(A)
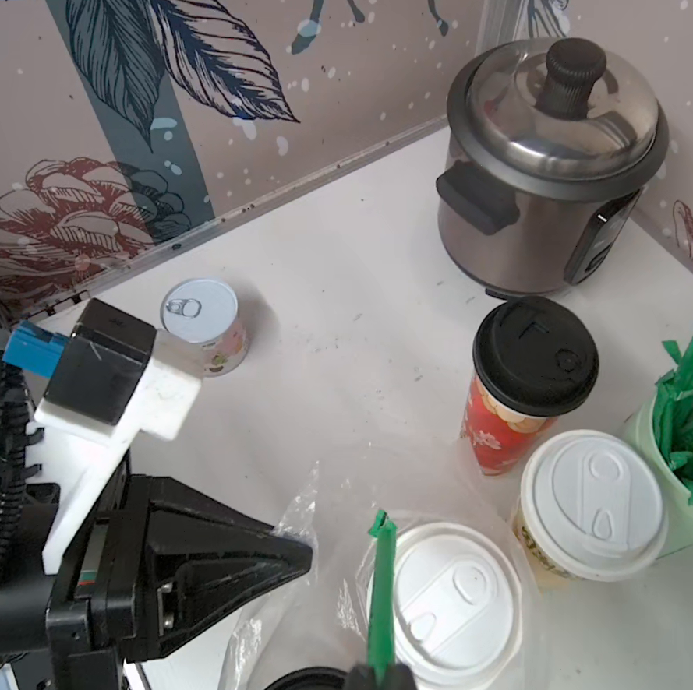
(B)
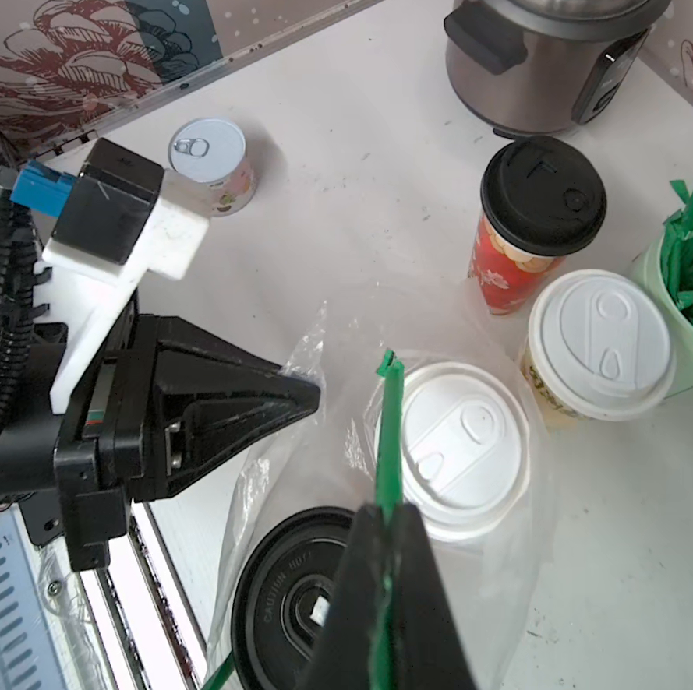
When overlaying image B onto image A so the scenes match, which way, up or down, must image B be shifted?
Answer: down
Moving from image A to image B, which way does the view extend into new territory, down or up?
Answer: down
